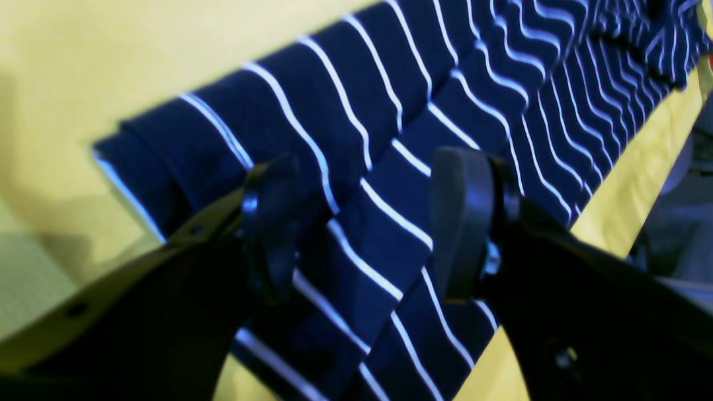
the point at <573, 93> vs the point at <51, 145> farther	point at <573, 93>
closer: the point at <602, 261> or the point at <160, 65>	point at <602, 261>
point-to-point distance the point at <6, 59>–the point at <573, 93> (cm)	32.4
the point at <140, 191> z-depth (cm)	11.3
